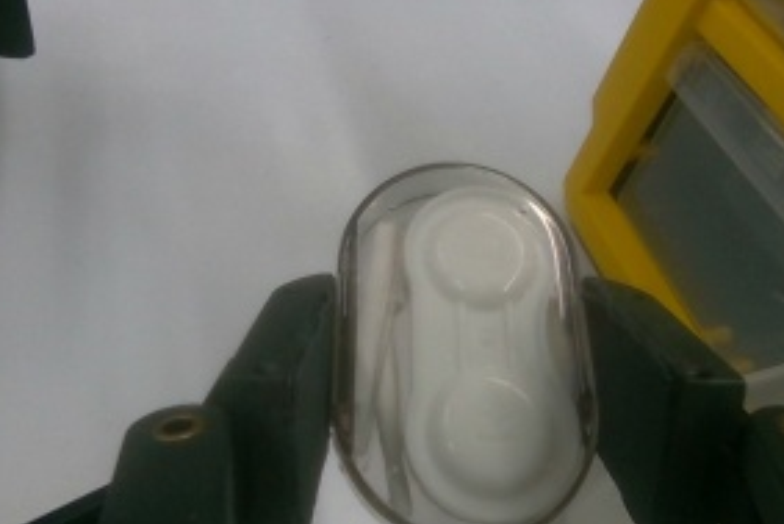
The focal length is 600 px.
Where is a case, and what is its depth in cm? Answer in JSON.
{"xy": [461, 350], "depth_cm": 8.1}
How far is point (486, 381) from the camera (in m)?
0.08
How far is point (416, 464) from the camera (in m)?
0.08
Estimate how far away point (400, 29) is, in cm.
37.2
